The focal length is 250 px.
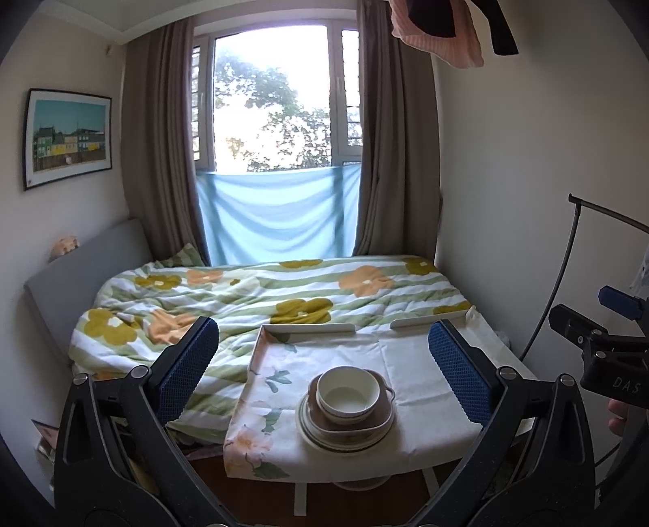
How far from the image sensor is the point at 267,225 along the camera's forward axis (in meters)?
1.74

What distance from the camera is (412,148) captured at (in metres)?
1.43

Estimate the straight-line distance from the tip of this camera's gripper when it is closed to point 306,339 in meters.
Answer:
0.57

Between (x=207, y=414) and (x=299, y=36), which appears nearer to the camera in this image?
(x=207, y=414)

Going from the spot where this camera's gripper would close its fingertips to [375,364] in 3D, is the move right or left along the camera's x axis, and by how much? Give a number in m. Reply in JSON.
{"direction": "right", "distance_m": 0.125}

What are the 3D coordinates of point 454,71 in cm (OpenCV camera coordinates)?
(74.4, -103.3, 102.0)

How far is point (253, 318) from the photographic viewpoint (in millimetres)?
1023

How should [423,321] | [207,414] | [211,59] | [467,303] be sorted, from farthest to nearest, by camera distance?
[211,59] > [467,303] > [423,321] > [207,414]

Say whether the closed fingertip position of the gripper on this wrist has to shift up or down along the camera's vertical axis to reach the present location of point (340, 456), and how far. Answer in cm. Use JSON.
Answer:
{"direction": "down", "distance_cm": 33.3}

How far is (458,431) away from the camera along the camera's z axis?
34.3 cm

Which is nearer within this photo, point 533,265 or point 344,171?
point 533,265

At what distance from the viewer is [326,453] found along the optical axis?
1.019 ft

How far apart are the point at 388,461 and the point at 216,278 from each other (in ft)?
4.20

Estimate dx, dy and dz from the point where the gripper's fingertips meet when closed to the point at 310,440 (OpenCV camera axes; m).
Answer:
(-0.023, 0.280, 0.194)

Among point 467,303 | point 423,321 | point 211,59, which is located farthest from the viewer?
point 211,59

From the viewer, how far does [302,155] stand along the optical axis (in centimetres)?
164.7

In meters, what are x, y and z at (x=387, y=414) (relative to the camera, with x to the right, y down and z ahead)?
(0.099, 0.261, 0.327)

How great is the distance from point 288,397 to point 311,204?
1.40 metres

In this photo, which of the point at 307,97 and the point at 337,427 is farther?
the point at 307,97

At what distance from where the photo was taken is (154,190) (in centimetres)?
144.3

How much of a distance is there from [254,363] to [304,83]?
1.72m

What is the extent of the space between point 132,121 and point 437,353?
2.00 meters

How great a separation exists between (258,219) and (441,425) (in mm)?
1626

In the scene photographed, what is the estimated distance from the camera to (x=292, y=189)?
1677 millimetres

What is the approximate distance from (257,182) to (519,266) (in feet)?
5.28

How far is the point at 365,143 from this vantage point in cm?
143.7

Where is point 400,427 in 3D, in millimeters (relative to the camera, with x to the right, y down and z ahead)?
(148, 347, 385)
